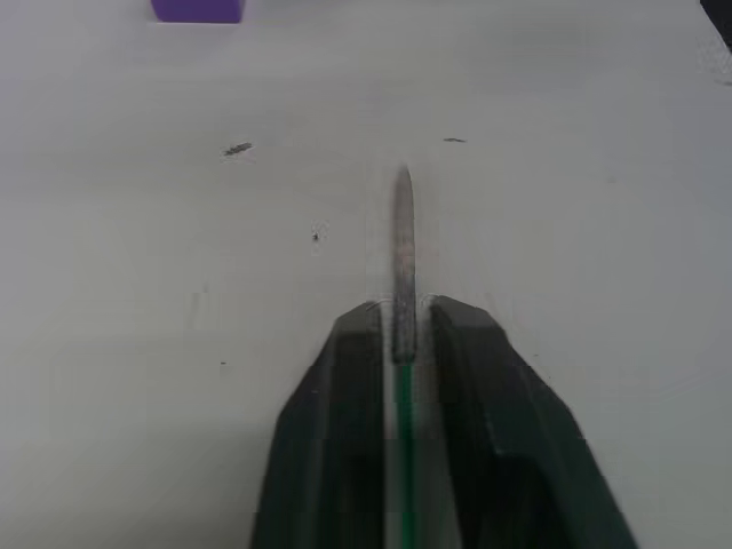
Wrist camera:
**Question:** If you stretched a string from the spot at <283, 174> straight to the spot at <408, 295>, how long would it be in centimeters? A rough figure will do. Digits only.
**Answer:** 5

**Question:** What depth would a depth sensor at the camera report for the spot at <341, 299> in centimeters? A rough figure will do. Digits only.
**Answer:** 11

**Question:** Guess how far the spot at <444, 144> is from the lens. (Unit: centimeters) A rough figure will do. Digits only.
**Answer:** 13

